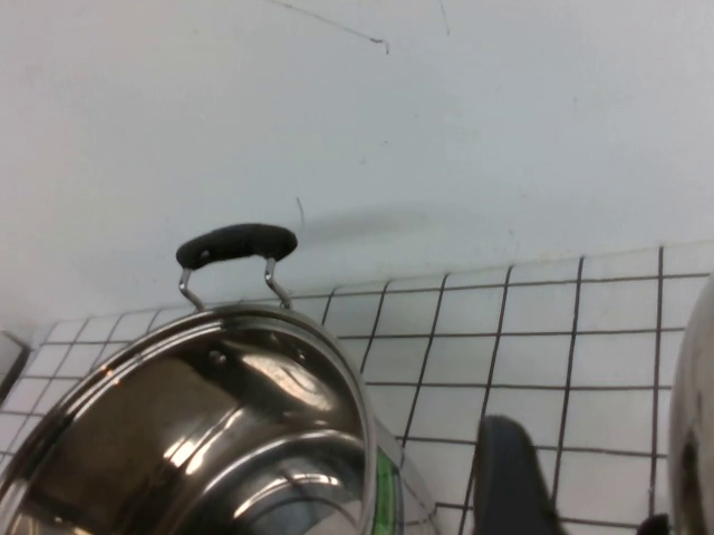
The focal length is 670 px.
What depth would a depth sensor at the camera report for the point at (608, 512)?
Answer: Maybe 0.350 m.
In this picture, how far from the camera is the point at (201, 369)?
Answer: Somewhere near 0.409 m.
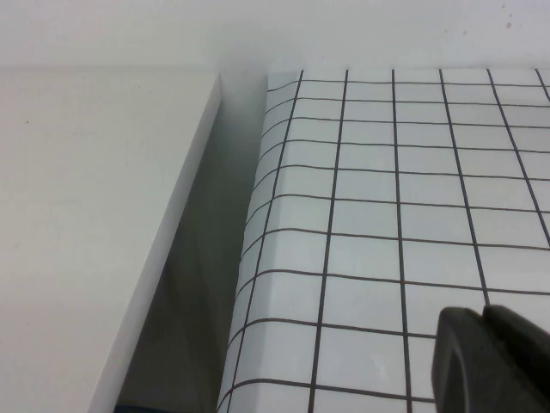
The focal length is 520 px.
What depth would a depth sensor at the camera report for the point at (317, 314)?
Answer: Maybe 0.313 m.
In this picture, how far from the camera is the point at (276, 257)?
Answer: Somewhere near 0.353 m.
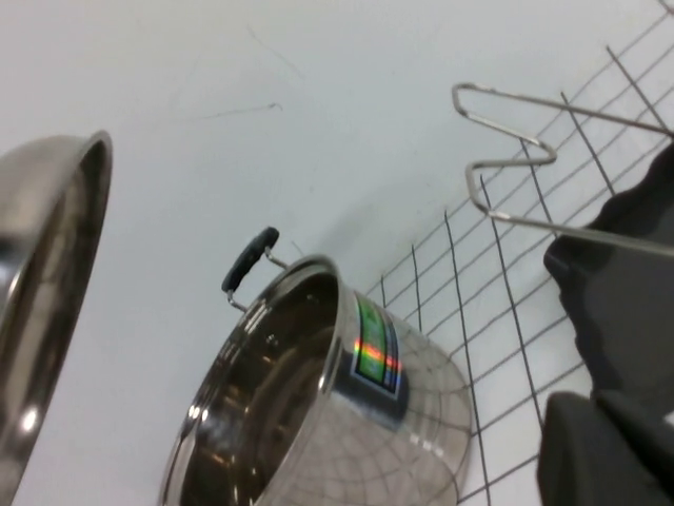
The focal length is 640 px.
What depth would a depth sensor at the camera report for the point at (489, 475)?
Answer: Maybe 0.404 m.
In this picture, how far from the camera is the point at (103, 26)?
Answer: Somewhere near 0.516 m.
